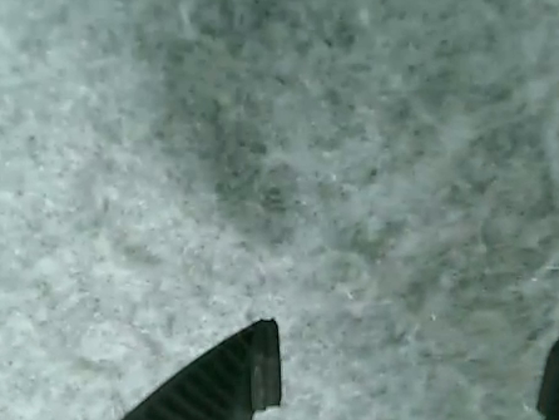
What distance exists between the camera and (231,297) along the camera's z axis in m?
0.143

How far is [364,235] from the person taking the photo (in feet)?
0.437

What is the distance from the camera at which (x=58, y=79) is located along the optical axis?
112mm

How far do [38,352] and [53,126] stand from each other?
0.217ft

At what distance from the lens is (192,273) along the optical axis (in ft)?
0.454

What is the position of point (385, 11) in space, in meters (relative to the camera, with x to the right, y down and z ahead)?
(0.020, -0.037, 0.107)

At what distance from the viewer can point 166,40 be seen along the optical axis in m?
0.109

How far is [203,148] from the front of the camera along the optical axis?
12.0 centimetres

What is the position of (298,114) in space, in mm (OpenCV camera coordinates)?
(4, -19, 117)

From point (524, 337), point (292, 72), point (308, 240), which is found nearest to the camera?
point (292, 72)

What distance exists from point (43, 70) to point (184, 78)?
0.085 feet

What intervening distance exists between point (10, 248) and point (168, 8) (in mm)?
67

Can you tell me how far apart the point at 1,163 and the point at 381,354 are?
0.105 metres

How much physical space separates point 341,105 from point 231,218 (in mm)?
36

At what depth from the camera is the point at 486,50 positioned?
111mm

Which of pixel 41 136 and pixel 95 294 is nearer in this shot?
pixel 41 136

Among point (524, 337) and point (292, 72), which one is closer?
point (292, 72)

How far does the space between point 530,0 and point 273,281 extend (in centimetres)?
8.2

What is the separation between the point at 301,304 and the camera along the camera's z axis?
145 millimetres

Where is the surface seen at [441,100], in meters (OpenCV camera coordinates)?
(0.033, -0.022, 0.116)

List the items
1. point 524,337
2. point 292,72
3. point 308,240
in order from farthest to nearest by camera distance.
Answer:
point 524,337 > point 308,240 > point 292,72

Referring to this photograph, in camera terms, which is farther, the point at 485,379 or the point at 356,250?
the point at 485,379

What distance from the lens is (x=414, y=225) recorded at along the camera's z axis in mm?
132
